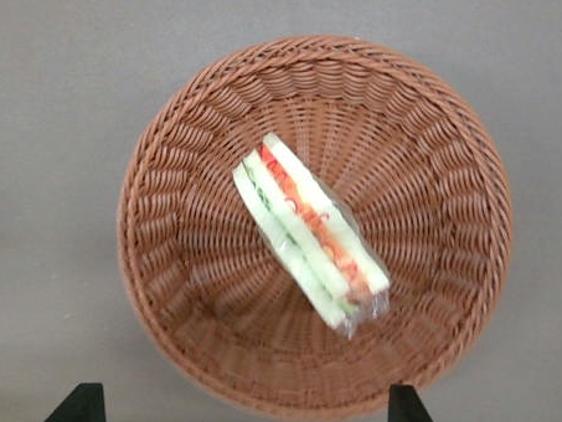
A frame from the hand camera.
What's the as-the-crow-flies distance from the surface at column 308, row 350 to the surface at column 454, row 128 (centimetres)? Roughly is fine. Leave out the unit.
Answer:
22
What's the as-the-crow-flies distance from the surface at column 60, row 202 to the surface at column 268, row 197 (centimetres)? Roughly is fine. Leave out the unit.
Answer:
20
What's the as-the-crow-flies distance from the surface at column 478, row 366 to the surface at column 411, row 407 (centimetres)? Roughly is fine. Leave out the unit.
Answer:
35
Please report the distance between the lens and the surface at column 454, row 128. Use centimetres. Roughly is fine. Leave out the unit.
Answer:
34
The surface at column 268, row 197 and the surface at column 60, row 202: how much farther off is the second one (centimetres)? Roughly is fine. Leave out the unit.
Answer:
8
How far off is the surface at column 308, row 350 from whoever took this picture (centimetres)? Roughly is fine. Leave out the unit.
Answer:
42
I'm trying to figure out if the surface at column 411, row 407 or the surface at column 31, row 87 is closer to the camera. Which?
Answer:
surface at column 411, row 407
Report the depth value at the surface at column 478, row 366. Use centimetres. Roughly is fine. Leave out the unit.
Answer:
43
